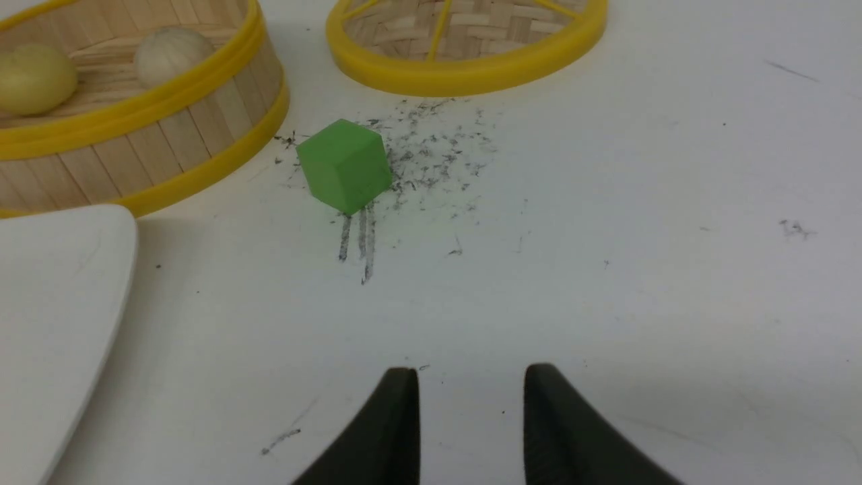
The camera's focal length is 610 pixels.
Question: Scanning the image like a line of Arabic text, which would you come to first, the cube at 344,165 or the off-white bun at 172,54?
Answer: the cube

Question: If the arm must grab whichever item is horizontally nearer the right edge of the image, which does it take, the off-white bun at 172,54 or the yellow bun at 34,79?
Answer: the off-white bun

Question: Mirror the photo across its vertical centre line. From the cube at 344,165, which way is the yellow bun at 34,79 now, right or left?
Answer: right

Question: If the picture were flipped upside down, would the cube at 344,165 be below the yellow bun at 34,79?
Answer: no

